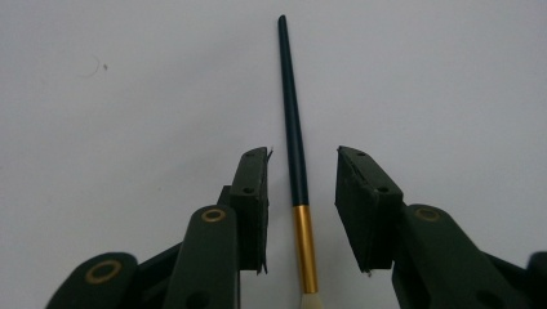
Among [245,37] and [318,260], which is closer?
[318,260]

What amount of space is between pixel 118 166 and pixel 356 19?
15.3cm

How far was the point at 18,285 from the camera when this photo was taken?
0.122 metres

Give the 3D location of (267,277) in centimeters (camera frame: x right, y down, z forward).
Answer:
(-0.3, 5.3, 12.0)

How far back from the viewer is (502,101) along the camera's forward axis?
0.142 meters

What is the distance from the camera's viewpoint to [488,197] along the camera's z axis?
0.127 meters

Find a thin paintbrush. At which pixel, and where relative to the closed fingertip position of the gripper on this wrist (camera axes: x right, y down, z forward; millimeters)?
(293,129), offset (0, -20, 25)

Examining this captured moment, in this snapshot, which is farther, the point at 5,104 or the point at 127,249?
the point at 5,104

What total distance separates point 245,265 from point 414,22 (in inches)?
6.34

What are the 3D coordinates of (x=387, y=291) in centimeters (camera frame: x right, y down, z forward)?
(4.7, 5.7, 11.6)

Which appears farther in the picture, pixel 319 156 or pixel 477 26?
pixel 477 26

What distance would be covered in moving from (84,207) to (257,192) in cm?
10.4

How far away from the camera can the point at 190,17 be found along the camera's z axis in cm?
16.6

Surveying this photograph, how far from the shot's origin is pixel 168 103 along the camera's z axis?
0.487 ft

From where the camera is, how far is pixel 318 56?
0.154 metres

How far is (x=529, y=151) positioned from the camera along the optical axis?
0.133 meters

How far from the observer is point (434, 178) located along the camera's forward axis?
0.428ft

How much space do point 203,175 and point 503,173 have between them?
0.142 meters
